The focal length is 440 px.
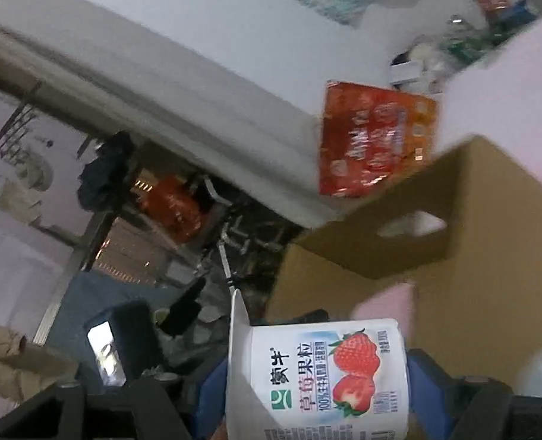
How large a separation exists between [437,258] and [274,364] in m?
0.330

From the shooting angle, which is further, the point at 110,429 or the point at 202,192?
the point at 202,192

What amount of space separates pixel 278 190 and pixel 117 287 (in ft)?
4.715

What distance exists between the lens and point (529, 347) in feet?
0.688

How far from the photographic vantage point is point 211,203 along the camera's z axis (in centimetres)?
225.5

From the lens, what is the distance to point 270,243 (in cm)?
199.4

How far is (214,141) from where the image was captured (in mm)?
1653

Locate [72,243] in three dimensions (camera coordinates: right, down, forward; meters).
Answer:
(-1.324, 0.136, 2.774)

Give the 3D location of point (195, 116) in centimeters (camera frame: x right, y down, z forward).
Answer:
(-27.4, -37.3, 157.8)

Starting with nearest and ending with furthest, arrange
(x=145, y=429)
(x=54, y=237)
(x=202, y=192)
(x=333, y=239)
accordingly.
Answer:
(x=145, y=429), (x=333, y=239), (x=202, y=192), (x=54, y=237)

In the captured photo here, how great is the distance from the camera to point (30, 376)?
1818 mm

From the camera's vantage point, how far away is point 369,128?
149.5 centimetres

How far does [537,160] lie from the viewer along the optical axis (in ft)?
1.195

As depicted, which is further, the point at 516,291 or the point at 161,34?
the point at 161,34

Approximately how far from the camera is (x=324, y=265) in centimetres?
50.4

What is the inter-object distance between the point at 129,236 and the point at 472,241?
281.1cm

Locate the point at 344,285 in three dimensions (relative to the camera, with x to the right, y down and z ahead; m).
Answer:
(0.083, 0.074, 0.504)

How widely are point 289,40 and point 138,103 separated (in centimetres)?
62.0

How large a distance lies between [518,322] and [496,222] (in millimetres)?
58

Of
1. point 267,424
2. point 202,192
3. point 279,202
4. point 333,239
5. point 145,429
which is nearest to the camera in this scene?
point 145,429

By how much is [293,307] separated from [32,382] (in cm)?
189.7

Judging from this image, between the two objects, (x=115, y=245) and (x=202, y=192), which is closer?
(x=202, y=192)

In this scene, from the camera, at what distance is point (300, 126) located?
1.561 metres
